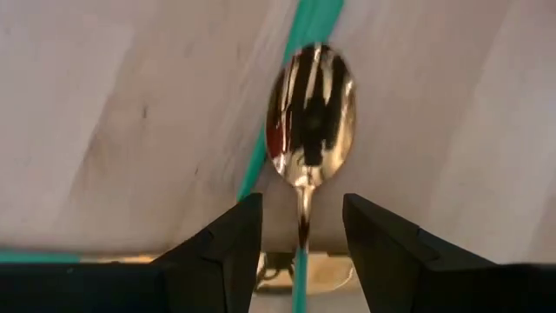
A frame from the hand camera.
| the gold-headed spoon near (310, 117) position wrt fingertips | 0cm right; 3cm up; 0cm forward |
